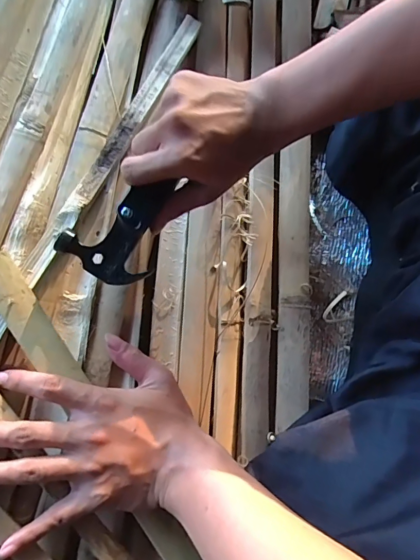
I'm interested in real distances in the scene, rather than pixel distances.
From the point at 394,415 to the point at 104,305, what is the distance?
0.26 meters

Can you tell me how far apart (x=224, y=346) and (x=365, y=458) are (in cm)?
15.1

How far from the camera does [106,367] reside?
0.33 metres

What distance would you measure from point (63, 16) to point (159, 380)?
1.132 feet

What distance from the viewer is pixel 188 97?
28.5cm

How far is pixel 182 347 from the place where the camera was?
371 mm

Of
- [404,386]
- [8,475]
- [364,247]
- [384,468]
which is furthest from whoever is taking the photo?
[364,247]

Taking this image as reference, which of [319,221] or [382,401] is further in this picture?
[319,221]

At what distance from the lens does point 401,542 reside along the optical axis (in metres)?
0.24

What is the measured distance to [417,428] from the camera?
1.001 feet

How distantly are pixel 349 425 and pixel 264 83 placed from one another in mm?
287

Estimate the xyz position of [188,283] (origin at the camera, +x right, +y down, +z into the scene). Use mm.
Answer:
(-21, 4, 372)

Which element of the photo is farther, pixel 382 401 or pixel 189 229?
pixel 189 229

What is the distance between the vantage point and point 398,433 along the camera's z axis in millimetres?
310

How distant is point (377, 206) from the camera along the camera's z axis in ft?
1.38

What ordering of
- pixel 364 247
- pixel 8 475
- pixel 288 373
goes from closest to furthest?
pixel 8 475, pixel 288 373, pixel 364 247

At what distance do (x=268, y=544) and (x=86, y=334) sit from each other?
204 mm

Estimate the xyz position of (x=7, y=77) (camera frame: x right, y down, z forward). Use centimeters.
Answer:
(-18.3, -18.3, 35.2)

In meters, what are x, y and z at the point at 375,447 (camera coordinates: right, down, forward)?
(0.133, 0.135, 0.313)

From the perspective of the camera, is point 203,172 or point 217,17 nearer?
point 203,172

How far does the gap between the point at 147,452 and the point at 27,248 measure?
193 mm

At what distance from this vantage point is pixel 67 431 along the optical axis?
28.9 cm

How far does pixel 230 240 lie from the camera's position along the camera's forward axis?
392 millimetres
